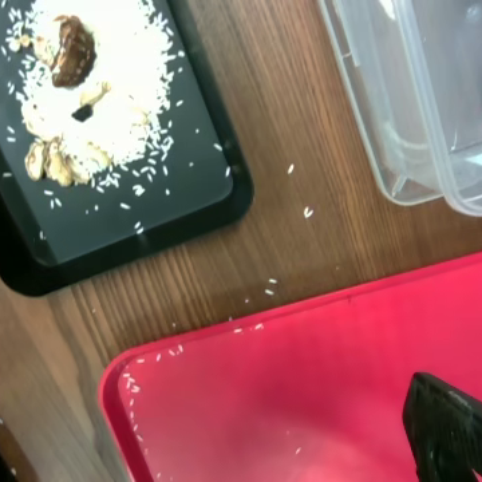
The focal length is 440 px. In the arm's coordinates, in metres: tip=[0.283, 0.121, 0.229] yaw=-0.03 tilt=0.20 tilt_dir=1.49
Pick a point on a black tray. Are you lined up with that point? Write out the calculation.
Black tray: pixel (52, 247)
Going straight down, the gripper lands at: (193, 206)
Error right in the picture ≈ -0.109 m
Error up in the picture ≈ -0.033 m
Picture right, in the arm's axes = (cos(yaw), sin(yaw)) = (cos(-0.03), sin(-0.03)) = (1.000, -0.030)
Picture up, in the arm's axes = (-sin(yaw), cos(yaw)) = (0.030, 1.000)
Move = error right × picture right + error up × picture up = -0.109 × (1.000, -0.030) + (-0.033) × (0.030, 1.000) = (-0.110, -0.030) m
New position = tip + move = (0.283, 0.121) + (-0.110, -0.030) = (0.173, 0.091) m
Length of the move = √((-0.110)² + (-0.030)²) = 0.114 m
Lined up (within 0.02 m)? 0.114 ≥ 0.02, so no
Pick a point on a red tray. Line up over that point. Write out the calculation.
Red tray: pixel (257, 399)
Going straight down, the gripper lands at: (193, 206)
Error right in the picture ≈ 0.057 m
Error up in the picture ≈ -0.168 m
Picture right, in the arm's axes = (cos(yaw), sin(yaw)) = (cos(-0.03), sin(-0.03)) = (1.000, -0.030)
Picture up, in the arm's axes = (-sin(yaw), cos(yaw)) = (0.030, 1.000)
Move = error right × picture right + error up × picture up = 0.057 × (1.000, -0.030) + (-0.168) × (0.030, 1.000) = (0.052, -0.170) m
New position = tip + move = (0.283, 0.121) + (0.052, -0.170) = (0.335, -0.049) m
Length of the move = √(0.052² + (-0.170)²) = 0.178 m
Lined up before moving (within 0.02 m)? 0.178 ≥ 0.02, so no
